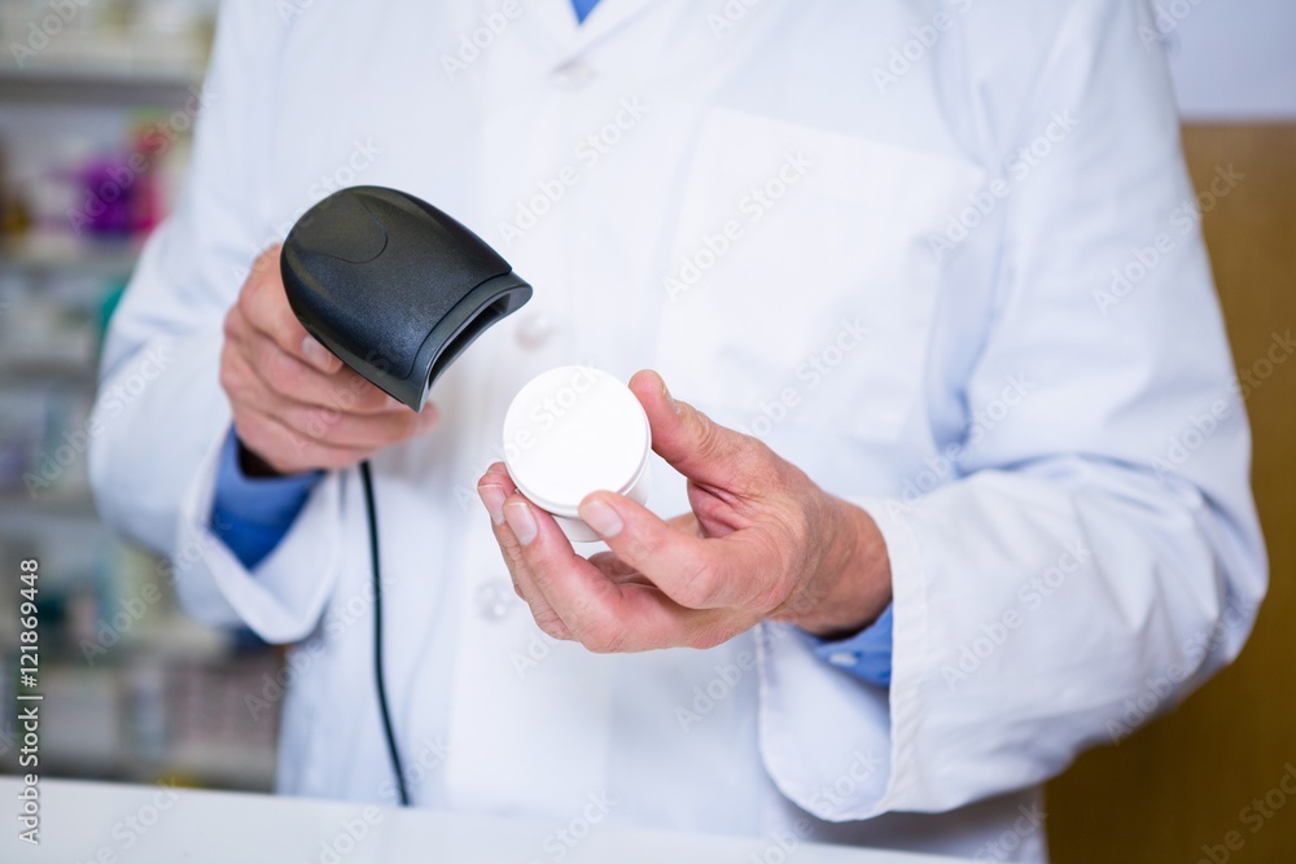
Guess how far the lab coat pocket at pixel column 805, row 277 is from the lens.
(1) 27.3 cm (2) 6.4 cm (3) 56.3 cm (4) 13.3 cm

3

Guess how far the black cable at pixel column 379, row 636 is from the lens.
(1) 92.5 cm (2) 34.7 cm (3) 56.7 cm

3

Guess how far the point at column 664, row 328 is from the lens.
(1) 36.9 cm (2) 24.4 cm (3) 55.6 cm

3

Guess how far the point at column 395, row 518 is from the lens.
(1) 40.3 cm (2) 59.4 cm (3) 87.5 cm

2

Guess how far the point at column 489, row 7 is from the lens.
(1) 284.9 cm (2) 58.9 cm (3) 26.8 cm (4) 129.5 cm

2

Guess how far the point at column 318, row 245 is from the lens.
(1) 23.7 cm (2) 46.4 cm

2

